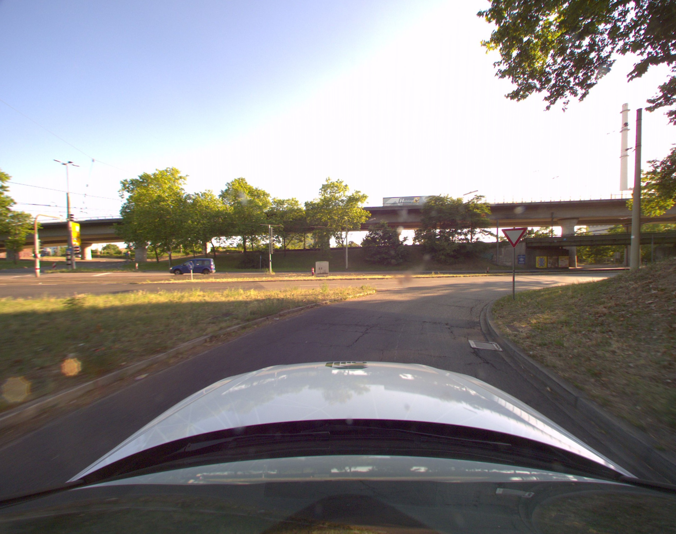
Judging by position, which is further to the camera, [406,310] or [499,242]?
[499,242]

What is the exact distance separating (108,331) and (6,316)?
3080 mm

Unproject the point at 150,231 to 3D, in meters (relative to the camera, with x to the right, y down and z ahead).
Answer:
(-31.29, -5.52, 41.24)

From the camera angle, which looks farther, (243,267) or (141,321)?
(243,267)

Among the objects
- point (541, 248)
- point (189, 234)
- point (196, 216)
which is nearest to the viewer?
point (189, 234)

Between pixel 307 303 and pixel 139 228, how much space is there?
47504 mm

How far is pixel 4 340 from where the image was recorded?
4.34 meters

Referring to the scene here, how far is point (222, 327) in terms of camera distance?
5597 millimetres

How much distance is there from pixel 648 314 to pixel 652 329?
0.91 metres

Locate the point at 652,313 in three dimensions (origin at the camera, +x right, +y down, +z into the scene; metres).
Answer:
(5.99, 0.91, 4.89)

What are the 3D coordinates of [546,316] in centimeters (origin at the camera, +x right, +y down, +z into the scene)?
(513, 128, 637)

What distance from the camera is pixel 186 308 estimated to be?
729cm

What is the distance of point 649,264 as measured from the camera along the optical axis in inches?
332

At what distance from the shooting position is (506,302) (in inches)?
354

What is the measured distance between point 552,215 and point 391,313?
243 ft

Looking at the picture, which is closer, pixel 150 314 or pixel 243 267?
pixel 150 314

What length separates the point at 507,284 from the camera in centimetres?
1966

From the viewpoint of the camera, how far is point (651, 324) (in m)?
4.54

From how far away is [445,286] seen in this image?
17599mm

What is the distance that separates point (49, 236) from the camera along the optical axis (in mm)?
78085

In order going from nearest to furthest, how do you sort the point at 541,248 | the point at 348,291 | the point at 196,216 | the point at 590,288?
the point at 590,288 → the point at 348,291 → the point at 196,216 → the point at 541,248

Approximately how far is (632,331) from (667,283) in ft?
9.47

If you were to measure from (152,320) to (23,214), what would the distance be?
255 ft
